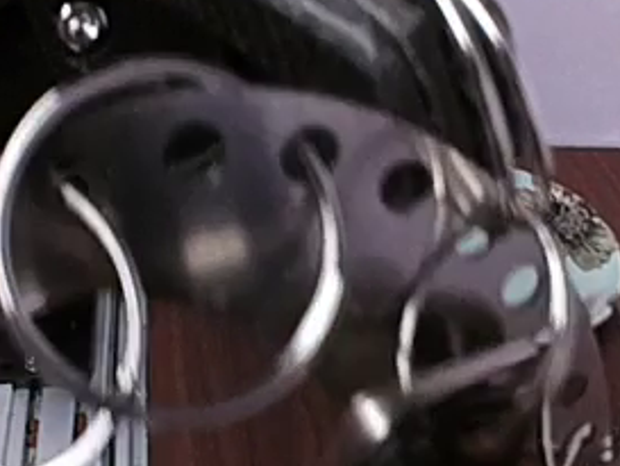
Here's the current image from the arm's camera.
(1) What distance is point x=255, y=426 from the camera at? No need to be exact. Don't use digits.
Solution: Four hundred thirty-five millimetres.
(2) Which sits in front relative to the camera, point x=480, y=87 or point x=605, y=303?
Solution: Point x=480, y=87.
(3) Say the depth of point x=334, y=12. No need to be exact. Don't use digits.
Solution: Fifty-nine millimetres.
(4) Work out how far point x=262, y=430 is from the camera's viewpoint. No need to be exact. Don't use digits.
Solution: Four hundred thirty-four millimetres.
